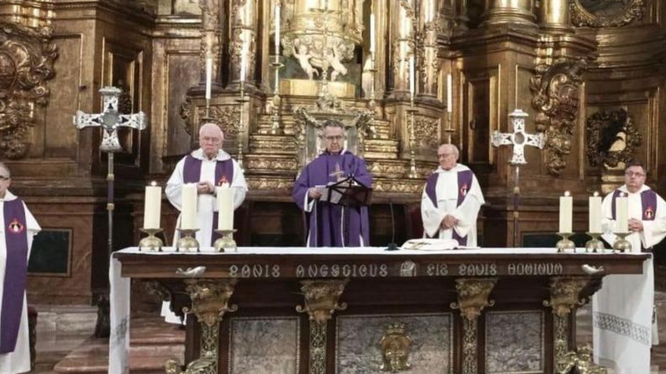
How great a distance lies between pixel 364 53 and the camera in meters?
9.77

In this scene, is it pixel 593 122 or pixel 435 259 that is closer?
pixel 435 259

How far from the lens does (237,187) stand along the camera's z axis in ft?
22.5

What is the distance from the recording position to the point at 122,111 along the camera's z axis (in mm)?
9296

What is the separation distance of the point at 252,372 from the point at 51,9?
18.2 feet

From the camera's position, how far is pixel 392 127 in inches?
365

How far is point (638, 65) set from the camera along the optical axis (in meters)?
11.4

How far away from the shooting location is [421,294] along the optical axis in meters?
5.05

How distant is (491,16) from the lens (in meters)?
10.5

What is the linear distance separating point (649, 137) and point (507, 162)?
2.57 meters

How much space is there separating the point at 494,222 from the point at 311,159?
265cm

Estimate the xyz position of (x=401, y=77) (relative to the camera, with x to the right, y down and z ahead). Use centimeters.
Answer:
(78, -124, 938)

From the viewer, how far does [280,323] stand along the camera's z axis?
4.81m

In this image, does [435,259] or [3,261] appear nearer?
[435,259]

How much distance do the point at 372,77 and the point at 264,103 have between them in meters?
1.35

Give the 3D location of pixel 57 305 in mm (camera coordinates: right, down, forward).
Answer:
(-2798, 1202, 8330)

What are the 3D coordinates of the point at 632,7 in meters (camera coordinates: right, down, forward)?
(4.14, -2.50, 11.45)

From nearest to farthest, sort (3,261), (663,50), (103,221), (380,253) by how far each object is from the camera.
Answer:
1. (380,253)
2. (3,261)
3. (103,221)
4. (663,50)

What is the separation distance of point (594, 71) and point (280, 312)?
27.2 ft

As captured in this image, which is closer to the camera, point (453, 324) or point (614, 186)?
point (453, 324)

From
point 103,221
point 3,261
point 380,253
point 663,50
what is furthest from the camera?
point 663,50

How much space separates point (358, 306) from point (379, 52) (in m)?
5.16

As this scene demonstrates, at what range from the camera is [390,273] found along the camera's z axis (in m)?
4.72
